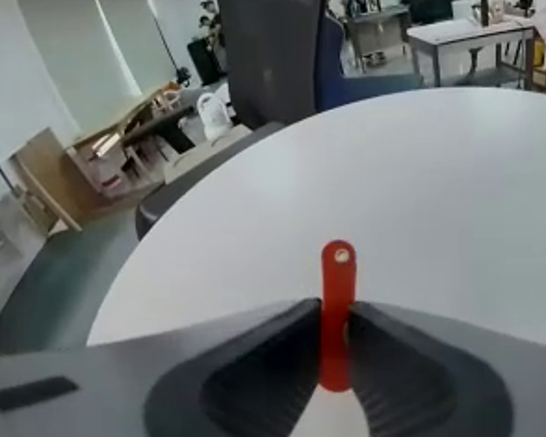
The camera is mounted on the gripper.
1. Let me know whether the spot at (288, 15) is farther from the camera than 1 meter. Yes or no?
No.
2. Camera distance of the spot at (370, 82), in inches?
Roughly 39.8 inches.
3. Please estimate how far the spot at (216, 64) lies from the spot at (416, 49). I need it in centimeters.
roughly 603.3 centimeters
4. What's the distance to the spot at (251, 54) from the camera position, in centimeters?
Depth: 66.1 centimeters.
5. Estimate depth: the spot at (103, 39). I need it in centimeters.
It's 360.3 centimeters away.
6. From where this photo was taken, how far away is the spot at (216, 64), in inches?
About 244.0 inches.
